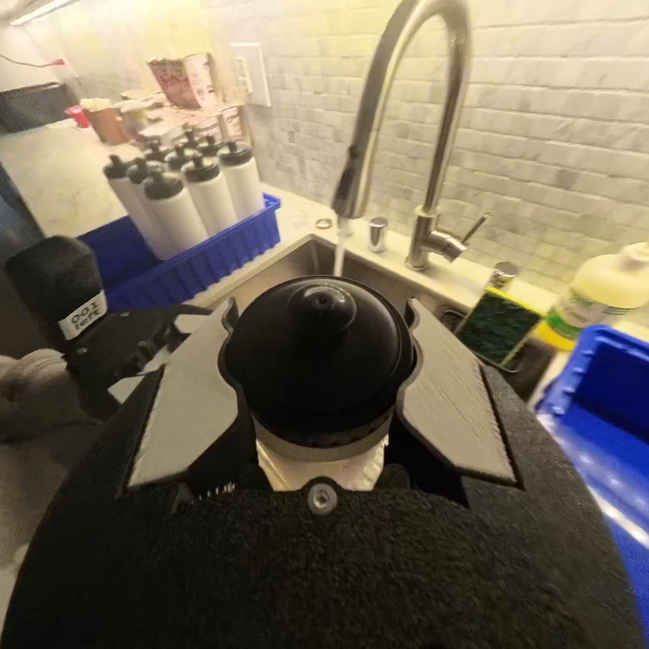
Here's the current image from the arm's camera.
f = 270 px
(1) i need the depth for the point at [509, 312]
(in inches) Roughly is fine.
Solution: Along the camera's viewing axis, the point at [509, 312] is 17 in out.
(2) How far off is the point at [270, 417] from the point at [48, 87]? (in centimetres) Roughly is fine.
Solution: The actual distance between the point at [48, 87] and the point at [270, 417] is close to 305 cm.
